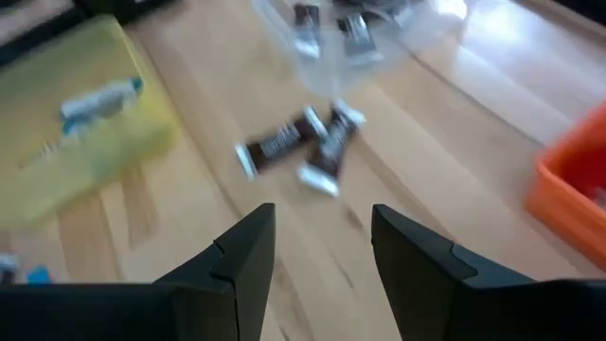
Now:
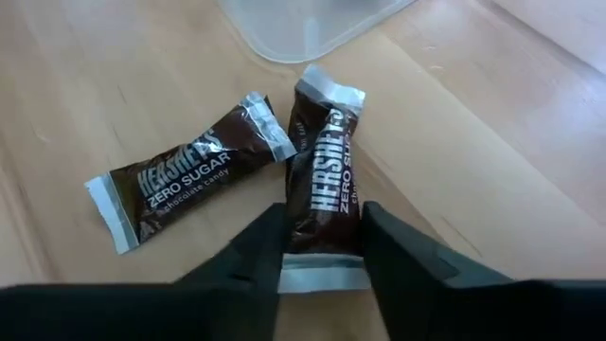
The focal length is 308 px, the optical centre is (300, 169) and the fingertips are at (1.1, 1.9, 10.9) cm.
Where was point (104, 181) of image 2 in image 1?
[243, 148]
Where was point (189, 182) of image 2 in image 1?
[283, 146]
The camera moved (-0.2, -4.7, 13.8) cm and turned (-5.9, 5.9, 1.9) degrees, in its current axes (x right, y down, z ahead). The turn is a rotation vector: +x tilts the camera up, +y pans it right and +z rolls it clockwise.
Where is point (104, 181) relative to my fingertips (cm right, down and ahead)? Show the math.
Same point in image 1: (243, 148)
Lens distortion: small
With the camera's turn undone = (243, 148) rotated by (5.9, -5.9, -1.9) degrees = (207, 117)
Shift in x = 207 − 104 = 103 px
Pixels from centre = 207 − 300 = -93 px
Depth = (focal length × move right − pixels from centre × move ahead) / shift = (308 × (-0.2) − (-93) × 13.8) / 103 = (-61.6 − (-1283.4)) / 103 = 1221.8 / 103 = 11.9 cm
Right of the camera = (x − centre x) × depth / focal length = (104 − 300) × 11.9 / 308 = -7.6 cm
Down from the camera = (y − centre y) × depth / focal length = (181 − 169) × 11.9 / 308 = 0.5 cm
From the fingertips = (right, down, depth) − fingertips = (-7.6, 0.5, 11.9) − (1.1, 1.9, 10.9) = (-8.7, -1.4, 1.0) cm
Would closing now pinch that exact spot? no
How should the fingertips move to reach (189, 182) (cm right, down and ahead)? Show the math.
Same point in image 1: (283, 146)
Lens distortion: small
With the camera's turn undone = (283, 146) rotated by (5.9, -5.9, -1.9) degrees = (249, 114)
Shift in y = 114 − 182 = -68 px
Pixels from centre = 114 − 169 = -55 px
Depth = (focal length × move down − pixels from centre × move ahead) / shift = (308 × (-4.7) − (-55) × 13.8) / (-68) = (-1447.6 − (-759)) / (-68) = -688.6 / (-68) = 10.1 cm
Right of the camera = (x − centre x) × depth / focal length = (189 − 300) × 10.1 / 308 = -3.6 cm
Down from the camera = (y − centre y) × depth / focal length = (182 − 169) × 10.1 / 308 = 0.4 cm
From the fingertips = (right, down, depth) − fingertips = (-3.6, 0.4, 10.1) − (1.1, 1.9, 10.9) = (-4.7, -1.5, -0.8) cm
Would closing now pinch that exact spot? maybe
